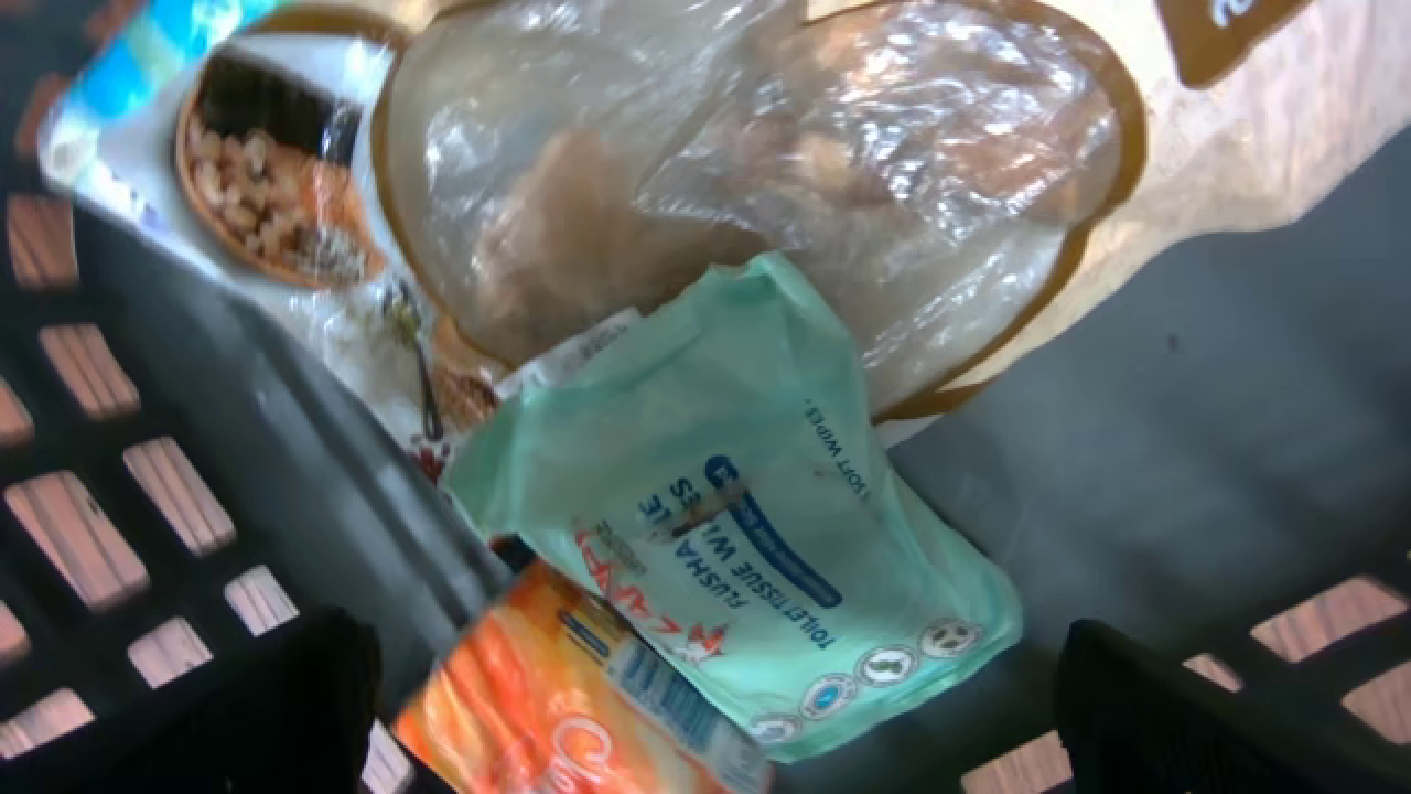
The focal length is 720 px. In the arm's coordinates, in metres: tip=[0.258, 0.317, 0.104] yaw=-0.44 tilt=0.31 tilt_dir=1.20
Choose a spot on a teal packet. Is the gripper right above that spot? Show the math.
Teal packet: pixel (688, 475)
Going straight down, the gripper lands at: (706, 570)
Offset right in the picture ≈ -0.003 m
Offset up in the picture ≈ 0.018 m
Picture right, in the arm's axes = (cos(yaw), sin(yaw)) = (cos(-0.44), sin(-0.44)) = (0.905, -0.426)
Picture up, in the arm's axes = (-sin(yaw), cos(yaw)) = (0.426, 0.905)
Move = offset right × picture right + offset up × picture up = -0.003 × (0.905, -0.426) + 0.018 × (0.426, 0.905) = (0.005, 0.018) m
New position = tip + move = (0.258, 0.317) + (0.005, 0.018) = (0.263, 0.335) m
Distance to move = √(0.005² + 0.018²) = 0.019 m
Lined up (within 0.02 m)? 0.019 < 0.02, so yes
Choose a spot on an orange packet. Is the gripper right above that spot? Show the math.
Orange packet: pixel (556, 709)
Going straight down, the gripper lands at: (706, 570)
Offset right in the picture ≈ -0.031 m
Offset up in the picture ≈ -0.038 m
Picture right, in the arm's axes = (cos(yaw), sin(yaw)) = (cos(-0.44), sin(-0.44)) = (0.905, -0.426)
Picture up, in the arm's axes = (-sin(yaw), cos(yaw)) = (0.426, 0.905)
Move = offset right × picture right + offset up × picture up = -0.031 × (0.905, -0.426) + (-0.038) × (0.426, 0.905) = (-0.044, -0.021) m
New position = tip + move = (0.258, 0.317) + (-0.044, -0.021) = (0.214, 0.296) m
Distance to move = √((-0.044)² + (-0.021)²) = 0.049 m
Lined up (within 0.02 m)? 0.049 ≥ 0.02, so no
